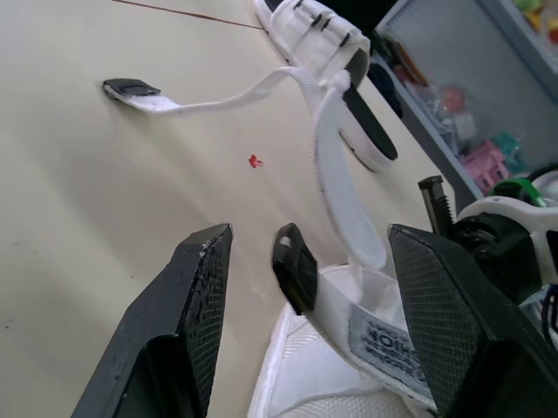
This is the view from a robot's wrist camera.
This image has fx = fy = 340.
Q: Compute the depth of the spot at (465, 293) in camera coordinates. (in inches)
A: 2.5 in
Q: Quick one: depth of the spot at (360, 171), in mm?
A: 377 mm
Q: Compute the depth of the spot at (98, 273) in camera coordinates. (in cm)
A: 12.2 cm
